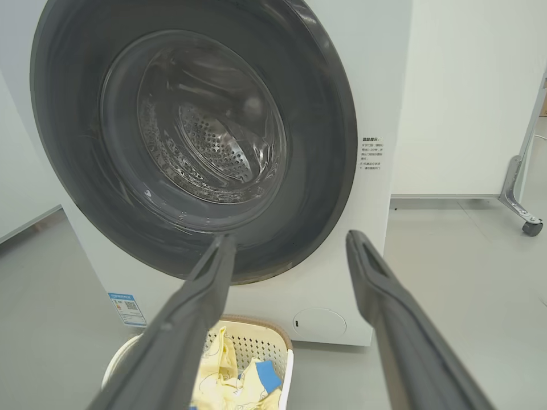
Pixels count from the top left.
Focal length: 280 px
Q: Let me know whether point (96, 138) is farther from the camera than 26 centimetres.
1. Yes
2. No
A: 1. Yes
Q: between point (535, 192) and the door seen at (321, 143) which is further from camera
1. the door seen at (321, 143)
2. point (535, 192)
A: 2. point (535, 192)
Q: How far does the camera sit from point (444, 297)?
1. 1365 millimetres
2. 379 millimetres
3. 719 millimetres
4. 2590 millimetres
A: 3. 719 millimetres
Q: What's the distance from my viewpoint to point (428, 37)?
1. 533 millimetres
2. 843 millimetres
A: 2. 843 millimetres
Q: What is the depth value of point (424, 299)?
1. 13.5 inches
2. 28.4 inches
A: 2. 28.4 inches
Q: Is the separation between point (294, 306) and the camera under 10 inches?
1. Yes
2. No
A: 2. No
